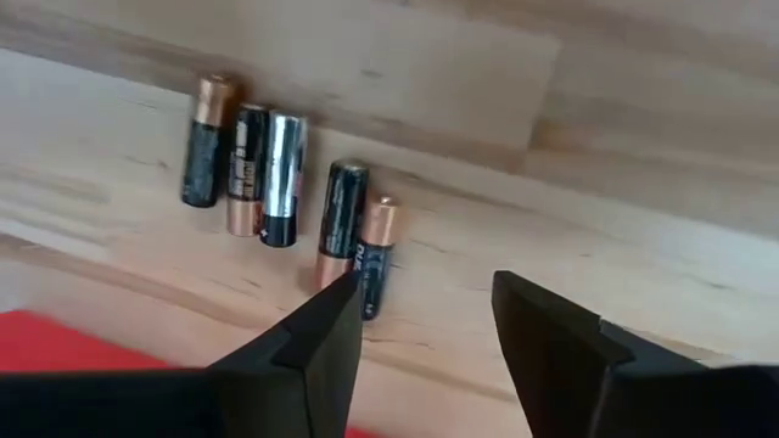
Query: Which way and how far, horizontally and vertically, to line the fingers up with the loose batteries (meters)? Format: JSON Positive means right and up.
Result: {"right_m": -0.052, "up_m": 0.013}
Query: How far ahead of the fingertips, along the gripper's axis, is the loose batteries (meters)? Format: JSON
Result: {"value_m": 0.040}
